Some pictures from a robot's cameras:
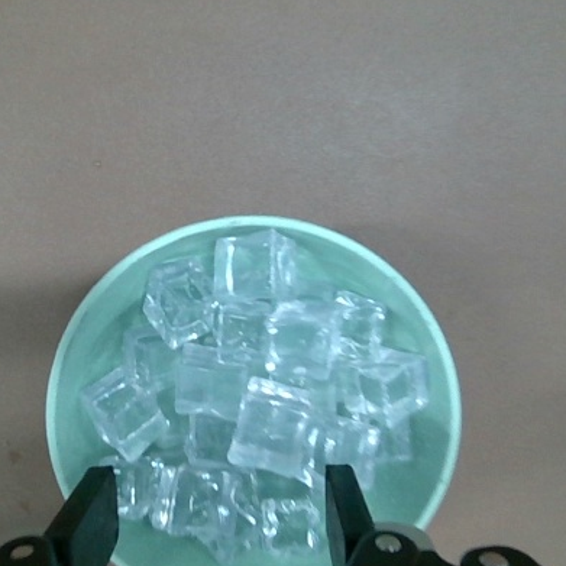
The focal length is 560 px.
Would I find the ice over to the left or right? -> Left
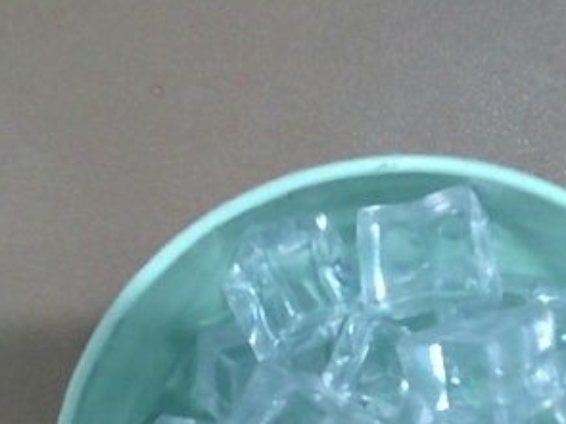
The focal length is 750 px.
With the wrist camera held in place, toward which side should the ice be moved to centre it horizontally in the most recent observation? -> Left
